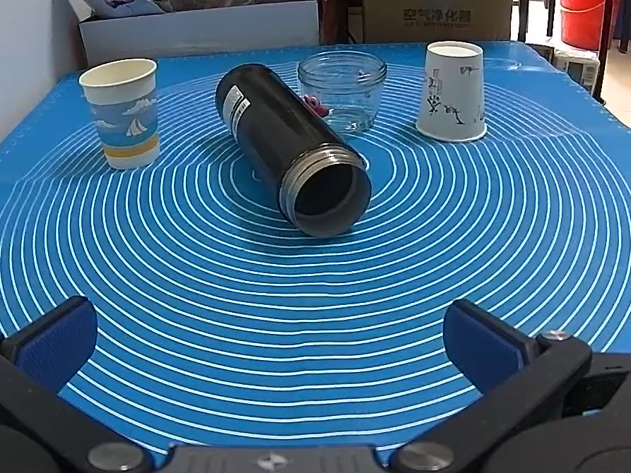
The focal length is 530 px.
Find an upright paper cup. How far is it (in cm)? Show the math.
Position in the image: (121, 111)
Edges: (91, 115), (156, 113)
Size in pixels = sqrt((156 - 91)^2 + (115 - 113)^2) = 65 px
Physical size ≈ 5.8 cm
Distance from the camera = focal length * physical size / size in pixels = 530 * 5.8 / 65 = 47.3 cm
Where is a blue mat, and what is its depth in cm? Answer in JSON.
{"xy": [519, 225], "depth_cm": 35.0}
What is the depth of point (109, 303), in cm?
31.6
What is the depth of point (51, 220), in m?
0.41
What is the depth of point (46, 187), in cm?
44.9
